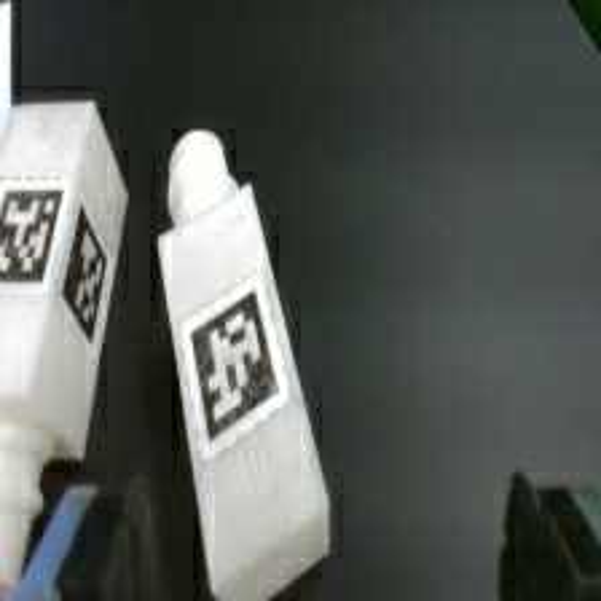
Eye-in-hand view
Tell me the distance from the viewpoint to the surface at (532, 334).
14.6 centimeters

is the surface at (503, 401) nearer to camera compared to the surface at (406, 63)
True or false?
true

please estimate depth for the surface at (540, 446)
13.4 centimeters

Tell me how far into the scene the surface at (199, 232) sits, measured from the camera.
12.8 centimeters

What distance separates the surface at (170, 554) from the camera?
13.0 centimeters

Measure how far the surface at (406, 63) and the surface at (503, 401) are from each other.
9.4 centimeters

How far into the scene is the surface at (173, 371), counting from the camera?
14.9 centimeters

